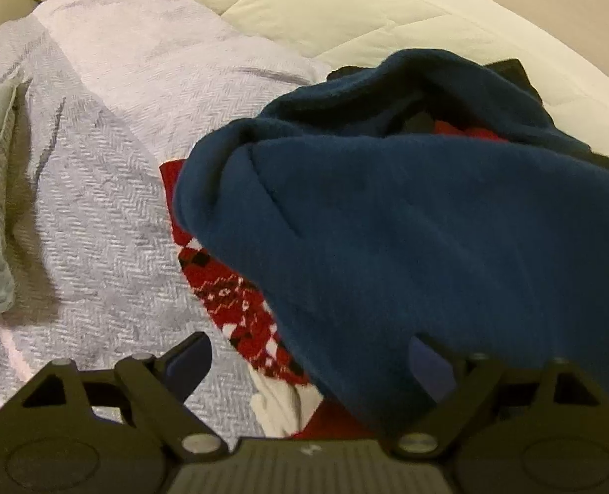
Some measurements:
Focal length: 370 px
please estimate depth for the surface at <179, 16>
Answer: 467 mm
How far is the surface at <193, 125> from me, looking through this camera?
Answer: 360 mm
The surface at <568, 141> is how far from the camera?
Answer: 306 mm
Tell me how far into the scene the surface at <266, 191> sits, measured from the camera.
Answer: 207 mm
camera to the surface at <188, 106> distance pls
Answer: 368 mm
